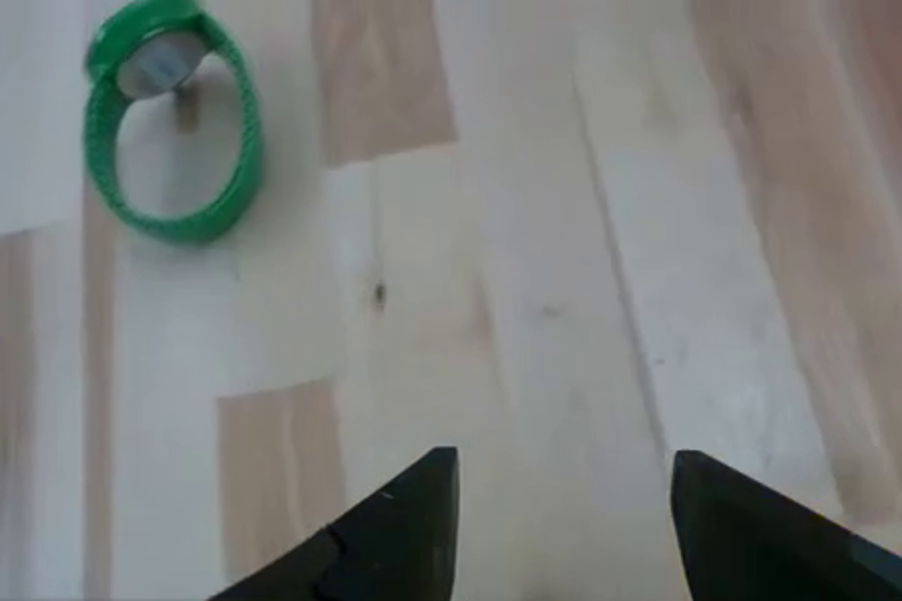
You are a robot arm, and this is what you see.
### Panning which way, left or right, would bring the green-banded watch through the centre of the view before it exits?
left

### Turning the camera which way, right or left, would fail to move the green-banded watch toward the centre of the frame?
right

